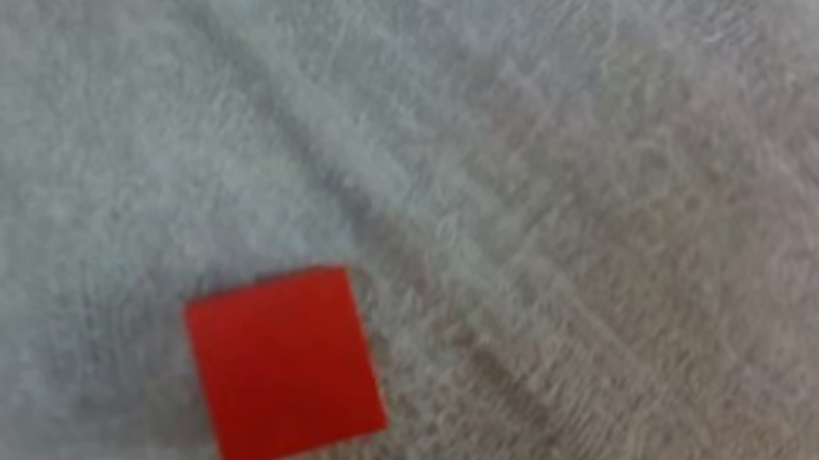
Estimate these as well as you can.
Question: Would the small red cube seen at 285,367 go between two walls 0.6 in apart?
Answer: no

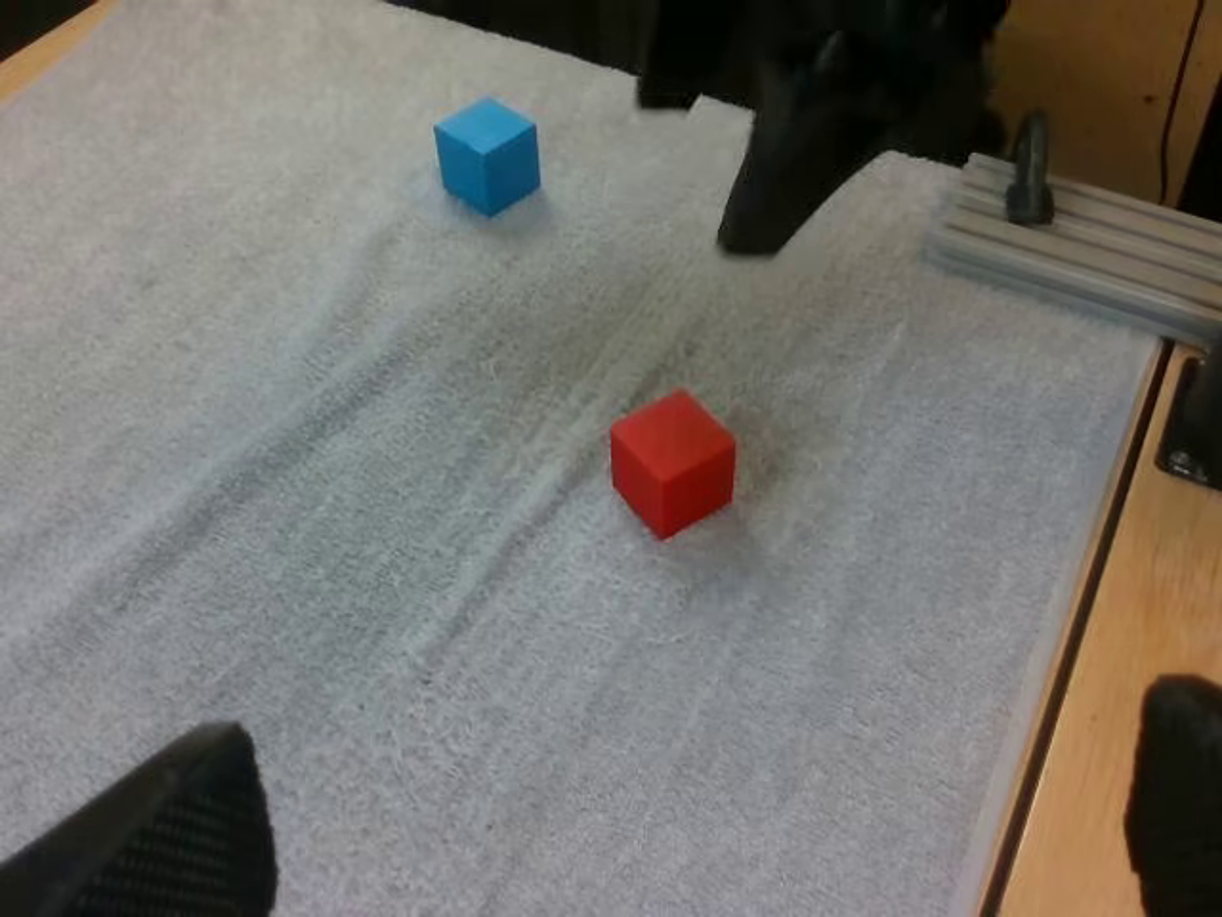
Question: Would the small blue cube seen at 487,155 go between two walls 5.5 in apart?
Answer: yes

